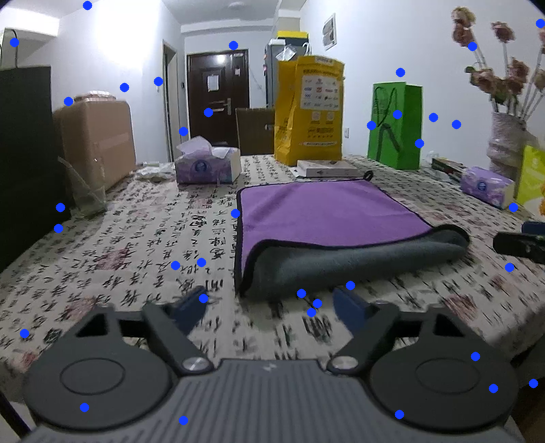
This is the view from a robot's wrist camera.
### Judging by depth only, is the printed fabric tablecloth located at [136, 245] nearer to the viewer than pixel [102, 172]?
yes

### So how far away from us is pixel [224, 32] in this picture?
roughly 361.5 centimeters

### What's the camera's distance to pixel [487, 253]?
roughly 26.1 centimeters

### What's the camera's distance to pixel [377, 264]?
roughly 23.6 centimeters

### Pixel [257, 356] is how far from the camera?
roughly 16.5 centimeters

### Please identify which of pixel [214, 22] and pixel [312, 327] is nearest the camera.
pixel [312, 327]

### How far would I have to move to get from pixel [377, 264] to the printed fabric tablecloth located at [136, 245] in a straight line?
roughly 29.1 centimeters

